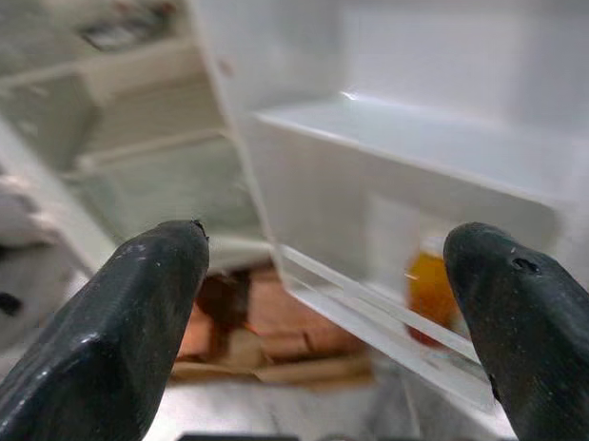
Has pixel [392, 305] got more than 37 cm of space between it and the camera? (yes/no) Yes.
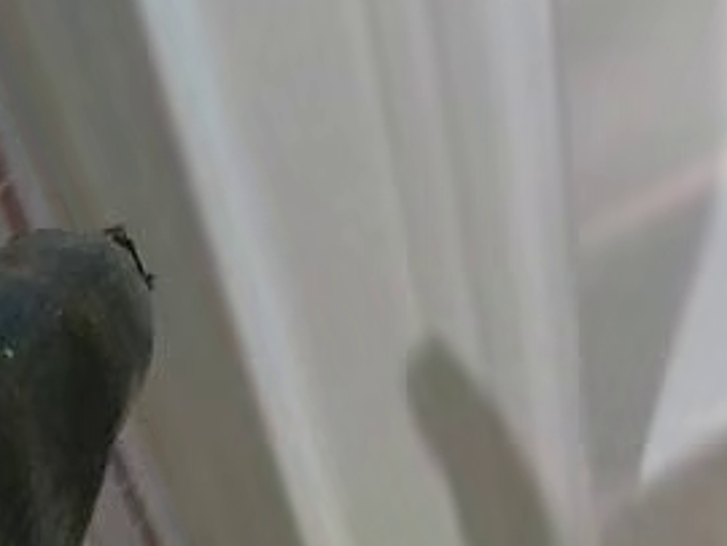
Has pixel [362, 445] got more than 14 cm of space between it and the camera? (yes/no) Yes.
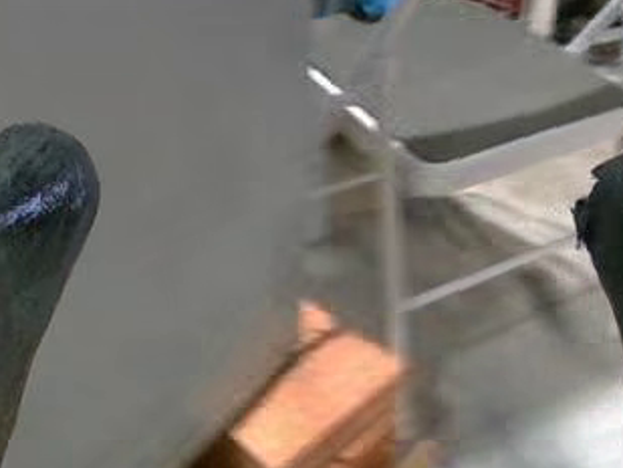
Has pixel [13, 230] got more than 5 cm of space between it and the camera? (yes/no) Yes.
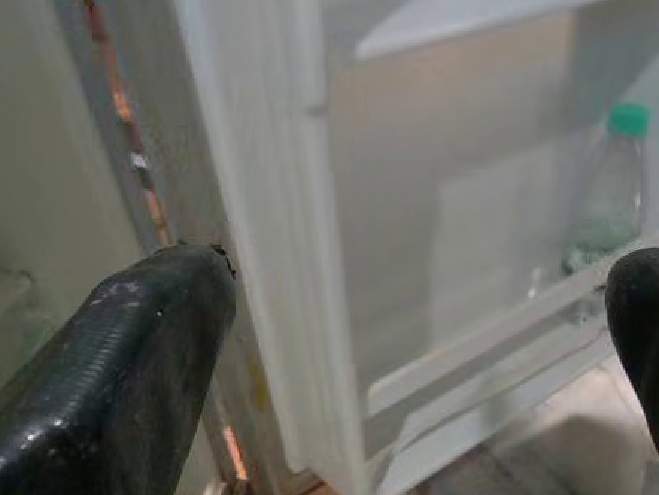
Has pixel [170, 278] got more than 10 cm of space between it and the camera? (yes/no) No.
